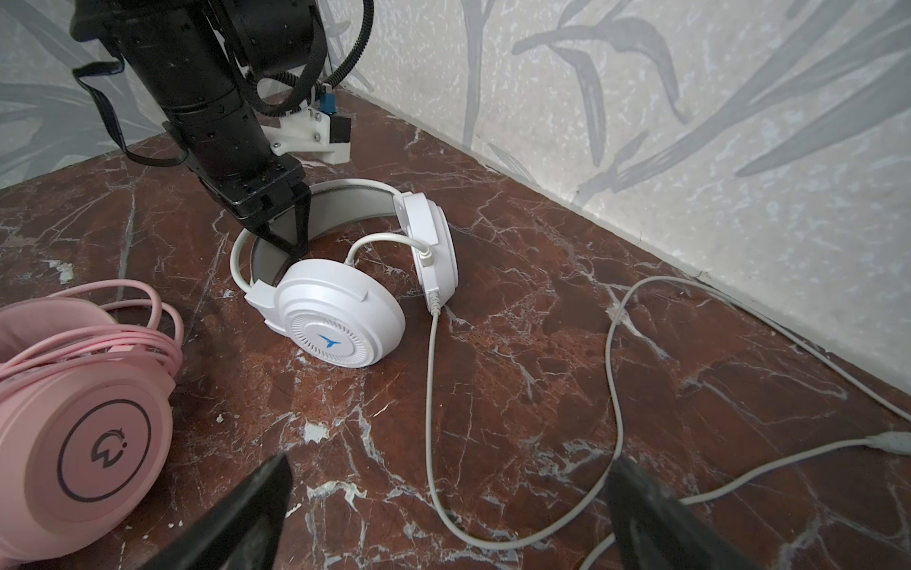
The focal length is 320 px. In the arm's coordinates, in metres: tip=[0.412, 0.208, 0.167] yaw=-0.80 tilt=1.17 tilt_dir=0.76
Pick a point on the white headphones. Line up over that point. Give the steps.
White headphones: pixel (330, 307)
Where the gripper would land: (437, 529)
Offset right in the image: about -0.072 m
Offset up in the image: about 0.104 m
Image right, in the arm's axes = (cos(yaw), sin(yaw)) = (cos(-0.80), sin(-0.80)) = (0.697, -0.717)
Image up, in the arm's axes = (-sin(yaw), cos(yaw)) = (0.717, 0.697)
Move = offset right * image right + offset up * image up = -0.072 * (0.697, -0.717) + 0.104 * (0.717, 0.697) = (0.024, 0.124) m
Goal = tip + move = (0.412, 0.208) + (0.024, 0.124) = (0.436, 0.332) m
Length of the move = sqrt(0.024^2 + 0.124^2) = 0.126 m
Already lined up (within 0.02 m)? 0.126 >= 0.02, so no
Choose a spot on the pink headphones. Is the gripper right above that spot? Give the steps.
Pink headphones: pixel (87, 371)
Where the gripper would land: (437, 529)
Offset right in the image: about -0.207 m
Offset up in the image: about 0.066 m
Image right, in the arm's axes = (cos(yaw), sin(yaw)) = (cos(-0.80), sin(-0.80)) = (0.697, -0.717)
Image up, in the arm's axes = (-sin(yaw), cos(yaw)) = (0.717, 0.697)
Move = offset right * image right + offset up * image up = -0.207 * (0.697, -0.717) + 0.066 * (0.717, 0.697) = (-0.097, 0.194) m
Goal = tip + move = (0.412, 0.208) + (-0.097, 0.194) = (0.315, 0.402) m
Length of the move = sqrt((-0.097)^2 + 0.194^2) = 0.217 m
Lined up (within 0.02 m)? 0.217 >= 0.02, so no
